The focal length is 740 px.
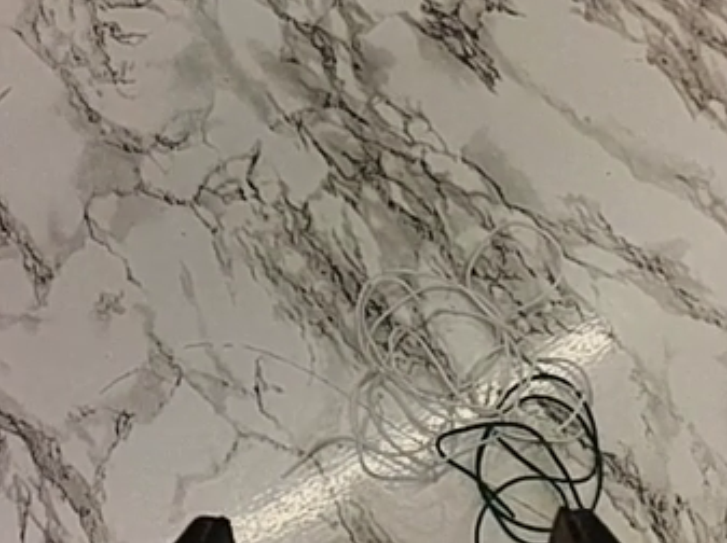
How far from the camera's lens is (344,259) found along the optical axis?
1.217ft

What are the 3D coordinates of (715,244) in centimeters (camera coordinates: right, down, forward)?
(19.0, -1.1, 37.2)

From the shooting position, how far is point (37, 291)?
365 mm

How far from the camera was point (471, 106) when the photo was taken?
15.59 inches

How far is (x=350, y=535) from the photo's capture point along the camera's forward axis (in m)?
0.33

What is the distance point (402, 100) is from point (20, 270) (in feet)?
0.74

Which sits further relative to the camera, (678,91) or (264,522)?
(678,91)

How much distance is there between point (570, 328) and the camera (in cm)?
36.0

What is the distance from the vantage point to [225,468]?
341 millimetres

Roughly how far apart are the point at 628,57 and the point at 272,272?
9.45 inches

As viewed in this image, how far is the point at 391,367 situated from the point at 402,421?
0.03 meters

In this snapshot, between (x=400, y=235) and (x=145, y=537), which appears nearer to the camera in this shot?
(x=145, y=537)

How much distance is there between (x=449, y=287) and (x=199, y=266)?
12.5 centimetres

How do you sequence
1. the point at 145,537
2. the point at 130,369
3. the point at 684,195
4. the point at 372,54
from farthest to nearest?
the point at 372,54, the point at 684,195, the point at 130,369, the point at 145,537

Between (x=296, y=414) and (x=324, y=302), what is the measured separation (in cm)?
5.7

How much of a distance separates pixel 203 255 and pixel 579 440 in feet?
0.68

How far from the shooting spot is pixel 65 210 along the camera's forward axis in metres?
0.38

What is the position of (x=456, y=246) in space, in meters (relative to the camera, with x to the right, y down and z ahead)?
(0.047, -0.012, 0.373)

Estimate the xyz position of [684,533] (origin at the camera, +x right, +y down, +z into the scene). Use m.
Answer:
(0.155, 0.133, 0.329)

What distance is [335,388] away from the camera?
0.35m

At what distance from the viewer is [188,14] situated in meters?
0.41

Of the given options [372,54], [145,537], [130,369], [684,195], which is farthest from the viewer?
[372,54]
